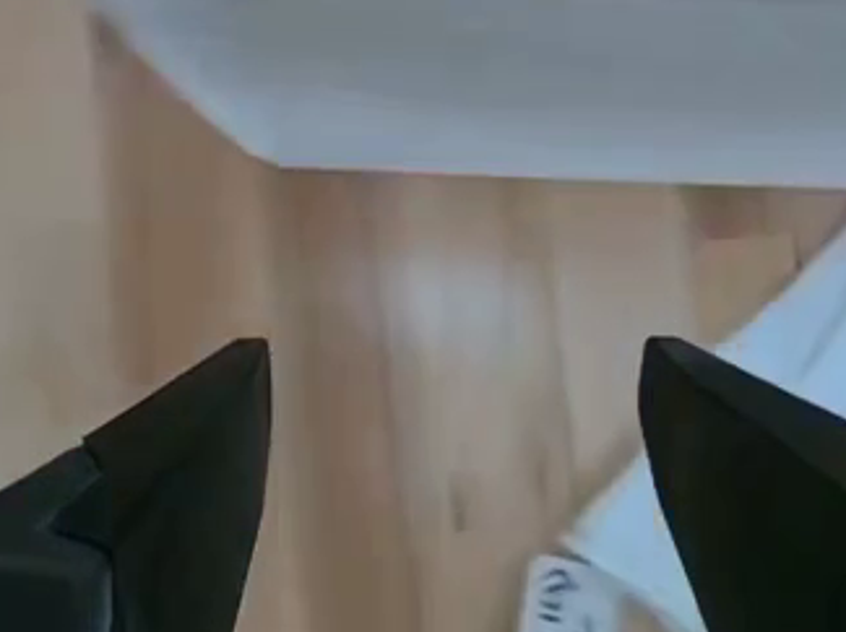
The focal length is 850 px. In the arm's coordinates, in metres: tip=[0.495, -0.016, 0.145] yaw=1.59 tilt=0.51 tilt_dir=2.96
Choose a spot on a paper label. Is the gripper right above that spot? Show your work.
Paper label: at (566, 622)
Going straight down, the gripper lands at: (355, 364)
Gap right in the image ≈ 0.063 m
Gap up in the image ≈ -0.074 m
Image right, in the arm's axes = (cos(yaw), sin(yaw)) = (cos(1.59), sin(1.59)) = (-0.019, 1.000)
Image up, in the arm's axes = (-sin(yaw), cos(yaw)) = (-1.000, -0.019)
Move = gap right · image right + gap up · image up = 0.063 · (-0.019, 1.000) + (-0.074) · (-1.000, -0.019) = (0.073, 0.064) m
New position = tip + move = (0.495, -0.016) + (0.073, 0.064) = (0.568, 0.048) m
Distance to move = √(0.073² + 0.064²) = 0.097 m
Lined up (within 0.02 m)? 0.097 ≥ 0.02, so no
